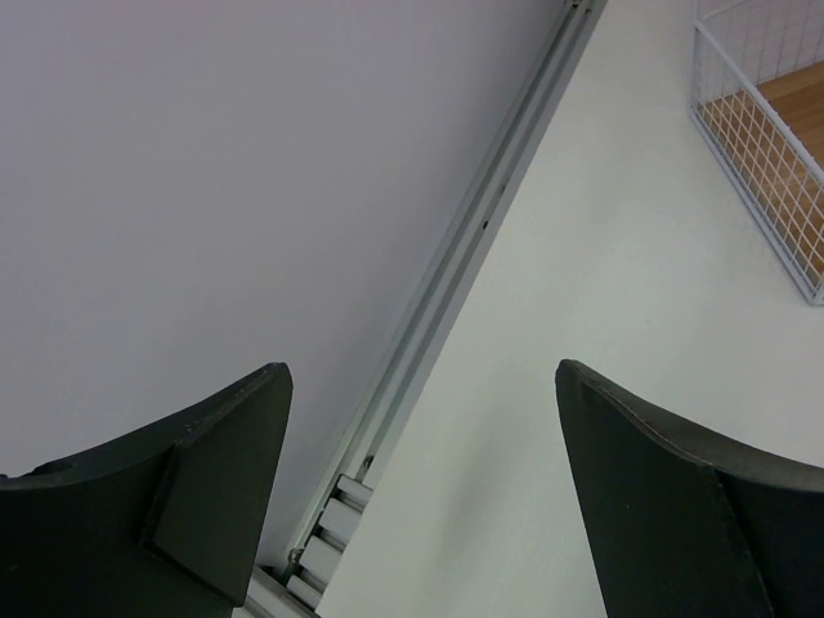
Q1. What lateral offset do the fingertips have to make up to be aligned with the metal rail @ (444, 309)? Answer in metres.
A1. right 0.020 m

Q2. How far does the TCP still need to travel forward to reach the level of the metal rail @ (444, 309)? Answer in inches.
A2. about 7.8 in

